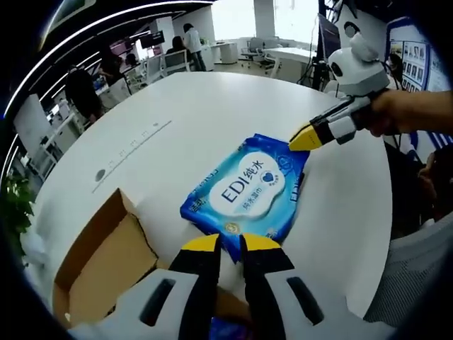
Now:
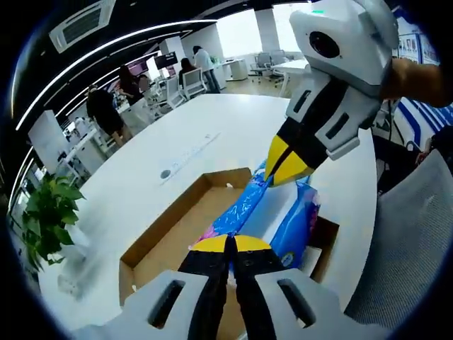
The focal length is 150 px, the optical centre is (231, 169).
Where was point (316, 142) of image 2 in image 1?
moved
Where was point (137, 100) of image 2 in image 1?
[116, 80]
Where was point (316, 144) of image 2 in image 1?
moved
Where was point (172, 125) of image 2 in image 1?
[130, 108]
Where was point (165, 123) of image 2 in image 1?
[125, 106]
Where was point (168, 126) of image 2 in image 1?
[125, 110]
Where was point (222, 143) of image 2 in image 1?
[168, 134]
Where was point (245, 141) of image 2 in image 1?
[200, 131]
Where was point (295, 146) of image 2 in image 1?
moved
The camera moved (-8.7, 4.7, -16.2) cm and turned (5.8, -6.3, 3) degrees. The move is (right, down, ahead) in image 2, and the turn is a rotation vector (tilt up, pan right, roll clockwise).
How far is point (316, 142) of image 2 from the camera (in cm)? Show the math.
Same point in image 1: it moved, so can't triangulate
Depth ≈ 10.8 cm
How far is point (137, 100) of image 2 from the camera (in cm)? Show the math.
Same point in image 1: (116, 80)
Lens distortion: too large to triangulate
Depth ≈ 209.3 cm
